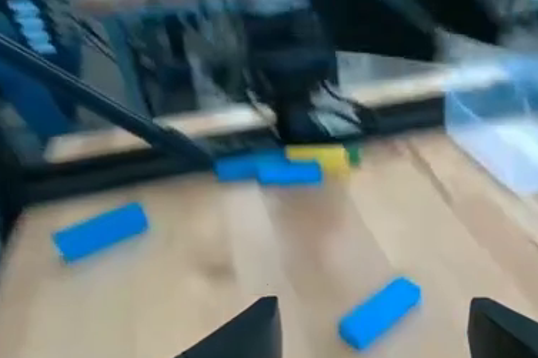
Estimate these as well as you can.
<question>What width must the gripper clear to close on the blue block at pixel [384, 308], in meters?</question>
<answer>Approximately 0.029 m</answer>
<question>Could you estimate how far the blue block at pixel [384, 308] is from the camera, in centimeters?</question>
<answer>Approximately 38.3 cm</answer>
